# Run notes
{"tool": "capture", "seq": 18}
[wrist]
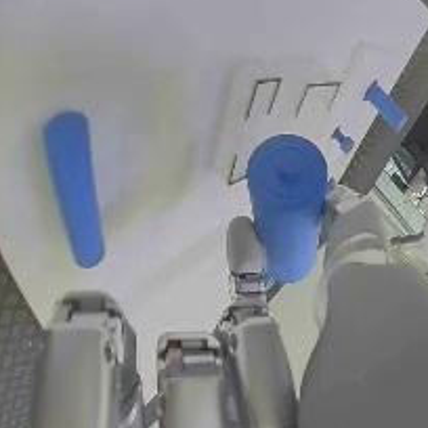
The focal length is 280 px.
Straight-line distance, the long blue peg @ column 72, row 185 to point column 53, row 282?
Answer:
Straight line: 0.055 m.
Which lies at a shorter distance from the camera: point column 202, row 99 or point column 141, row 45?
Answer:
Closer: point column 141, row 45
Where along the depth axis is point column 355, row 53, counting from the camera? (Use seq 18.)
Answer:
Estimated at 0.190 m.
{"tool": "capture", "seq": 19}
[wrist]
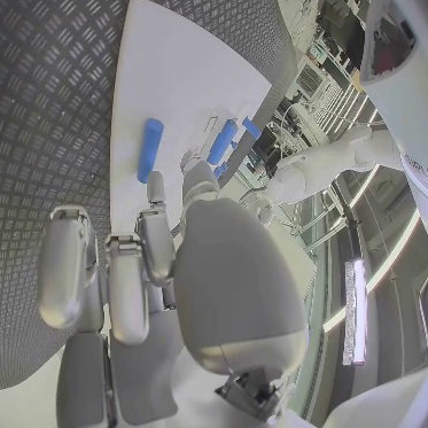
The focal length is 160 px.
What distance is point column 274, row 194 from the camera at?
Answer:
Roughly 0.446 m.
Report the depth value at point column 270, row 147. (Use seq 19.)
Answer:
Somewhere near 1.663 m.
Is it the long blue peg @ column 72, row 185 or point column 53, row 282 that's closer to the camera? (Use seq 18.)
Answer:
The long blue peg @ column 72, row 185 is nearer.
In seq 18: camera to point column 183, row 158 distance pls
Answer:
Close to 0.149 m.
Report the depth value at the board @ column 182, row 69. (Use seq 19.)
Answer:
Looks like 0.102 m.
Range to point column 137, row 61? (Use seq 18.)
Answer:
It's 0.102 m away.
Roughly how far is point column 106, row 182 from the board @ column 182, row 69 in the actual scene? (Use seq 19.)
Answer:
Roughly 0.102 m in a straight line.
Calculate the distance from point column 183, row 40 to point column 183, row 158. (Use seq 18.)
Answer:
0.051 m
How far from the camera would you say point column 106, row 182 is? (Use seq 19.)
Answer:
Point column 106, row 182 sits about 0.113 m away.
